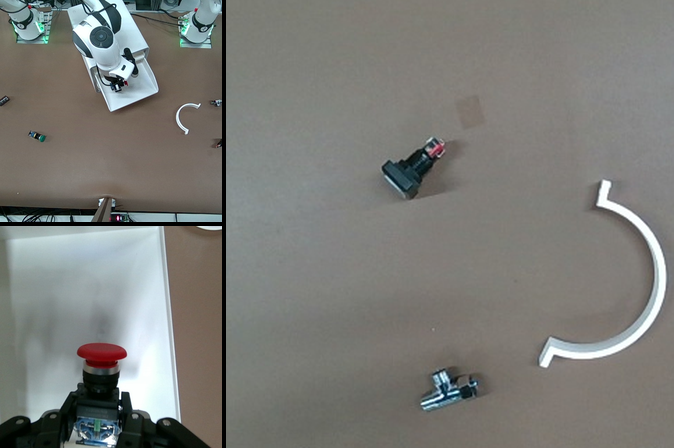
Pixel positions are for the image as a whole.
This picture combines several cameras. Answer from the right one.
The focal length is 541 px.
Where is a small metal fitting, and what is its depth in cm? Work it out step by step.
Position in the image: (449, 392)
Endpoints: (441, 368), (452, 402)
Apparent size = √((452 - 441)² + (402 - 368)²) = 36 px
Physical size ≈ 3.5 cm
Depth = focal length × physical size / apparent size = 541 × 3.5 / 36 = 52.6 cm
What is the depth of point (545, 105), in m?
0.519
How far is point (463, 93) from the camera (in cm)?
52.3
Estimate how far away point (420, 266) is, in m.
0.546
